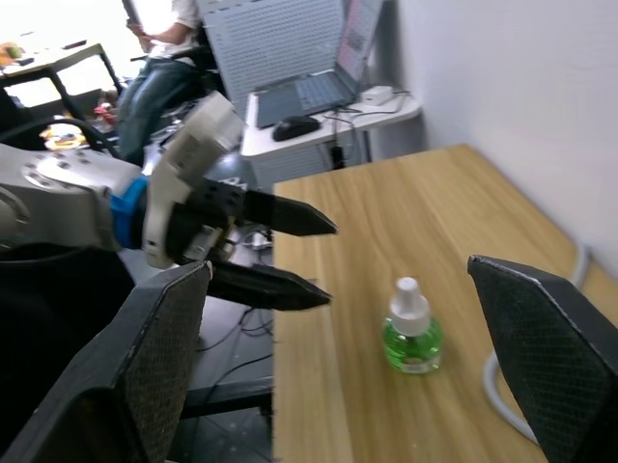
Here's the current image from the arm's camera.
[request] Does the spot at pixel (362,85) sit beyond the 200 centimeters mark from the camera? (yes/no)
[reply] No
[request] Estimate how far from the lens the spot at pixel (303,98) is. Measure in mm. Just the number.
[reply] 1019
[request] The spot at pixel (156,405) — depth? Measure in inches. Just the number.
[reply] 2.7
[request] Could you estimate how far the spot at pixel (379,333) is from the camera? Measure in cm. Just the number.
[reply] 32.4
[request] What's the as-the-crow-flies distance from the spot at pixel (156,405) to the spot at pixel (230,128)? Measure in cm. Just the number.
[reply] 17.1
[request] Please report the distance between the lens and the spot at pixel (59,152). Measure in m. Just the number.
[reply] 0.252
